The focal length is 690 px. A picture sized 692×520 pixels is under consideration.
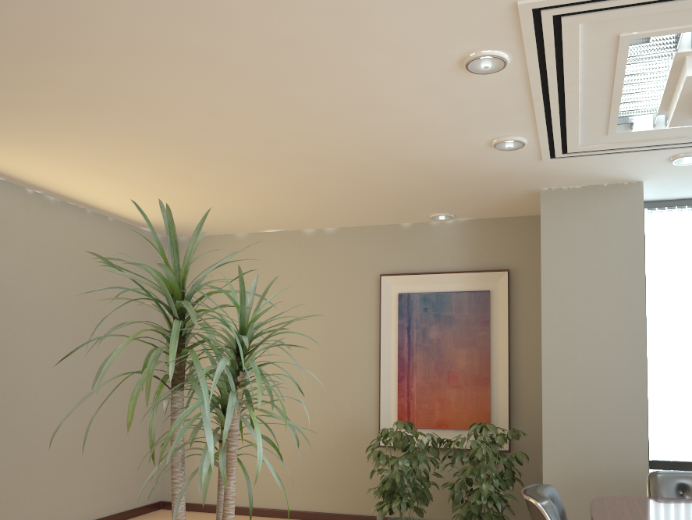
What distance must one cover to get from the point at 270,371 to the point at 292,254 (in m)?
1.26

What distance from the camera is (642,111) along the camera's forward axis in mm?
4210

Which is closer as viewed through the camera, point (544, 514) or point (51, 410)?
point (544, 514)

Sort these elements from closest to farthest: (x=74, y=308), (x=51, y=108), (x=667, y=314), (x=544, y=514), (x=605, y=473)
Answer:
(x=544, y=514) → (x=51, y=108) → (x=605, y=473) → (x=667, y=314) → (x=74, y=308)

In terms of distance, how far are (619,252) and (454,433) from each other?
2.32 m

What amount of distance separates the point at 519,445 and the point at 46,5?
5.19 meters

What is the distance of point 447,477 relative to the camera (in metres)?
6.50

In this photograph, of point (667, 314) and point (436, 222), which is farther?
point (436, 222)

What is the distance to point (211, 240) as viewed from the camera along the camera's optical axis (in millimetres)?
7767

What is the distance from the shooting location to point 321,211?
6.62 metres

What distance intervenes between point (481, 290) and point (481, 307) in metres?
0.17

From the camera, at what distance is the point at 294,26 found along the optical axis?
3.24 m

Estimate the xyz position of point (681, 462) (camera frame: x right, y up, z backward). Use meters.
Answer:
(2.86, -1.71, -5.65)

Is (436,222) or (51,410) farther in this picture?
(436,222)

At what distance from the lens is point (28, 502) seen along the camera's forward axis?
5.68 metres

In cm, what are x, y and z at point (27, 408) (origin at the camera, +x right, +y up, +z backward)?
(-269, -125, -577)

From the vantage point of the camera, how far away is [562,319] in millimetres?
5526

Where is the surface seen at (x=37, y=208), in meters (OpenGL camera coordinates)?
(-2.66, 0.43, -6.08)

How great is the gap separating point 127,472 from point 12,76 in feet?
14.6

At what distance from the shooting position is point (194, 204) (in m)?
6.43

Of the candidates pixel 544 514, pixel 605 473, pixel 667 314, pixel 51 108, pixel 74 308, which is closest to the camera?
pixel 544 514

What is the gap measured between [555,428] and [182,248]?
14.9 feet

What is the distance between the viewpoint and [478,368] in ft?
21.5
